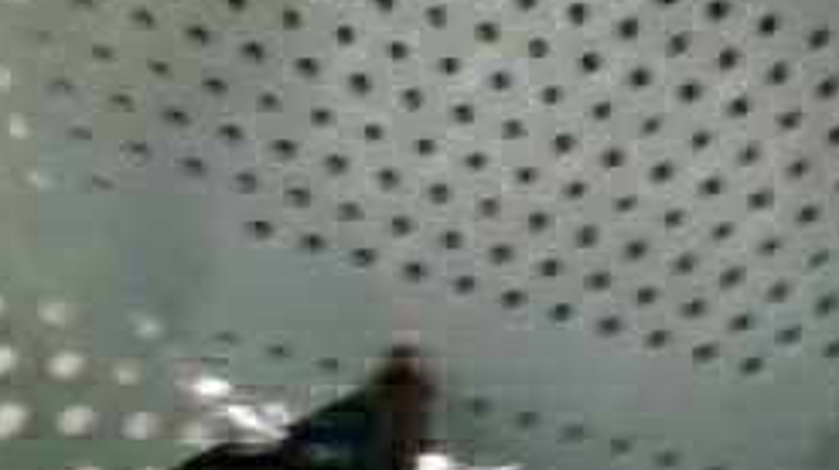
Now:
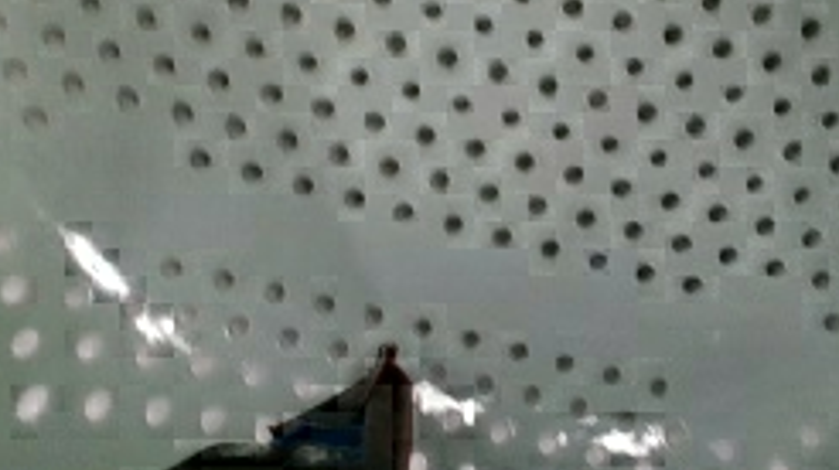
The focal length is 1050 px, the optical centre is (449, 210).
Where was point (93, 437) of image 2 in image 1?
out of view
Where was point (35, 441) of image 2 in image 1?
out of view
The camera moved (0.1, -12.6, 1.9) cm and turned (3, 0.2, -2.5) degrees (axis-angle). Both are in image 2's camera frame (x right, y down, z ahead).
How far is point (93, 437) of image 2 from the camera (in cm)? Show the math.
In image 1: out of view, so can't triangulate
Depth by eye ≈ 18.3 cm
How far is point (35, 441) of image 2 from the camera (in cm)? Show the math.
In image 1: out of view, so can't triangulate
Depth by eye ≈ 18.3 cm
